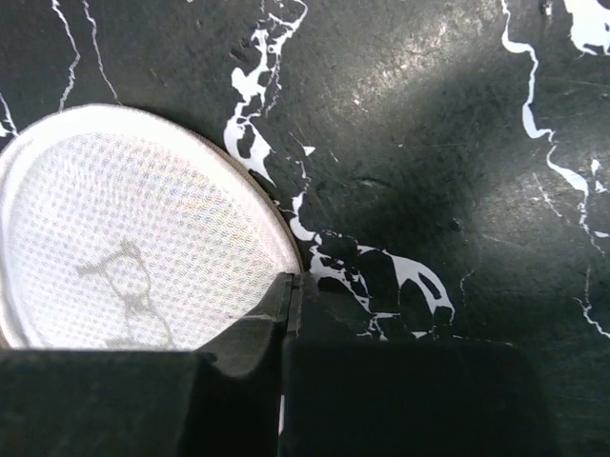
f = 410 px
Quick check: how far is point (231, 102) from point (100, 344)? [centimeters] Approximately 13 cm
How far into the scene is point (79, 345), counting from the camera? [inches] Approximately 8 in
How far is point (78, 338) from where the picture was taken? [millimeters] Approximately 201 mm
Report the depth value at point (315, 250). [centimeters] Approximately 15 cm
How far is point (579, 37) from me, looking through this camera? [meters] Approximately 0.11 m
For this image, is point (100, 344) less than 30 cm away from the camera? Yes
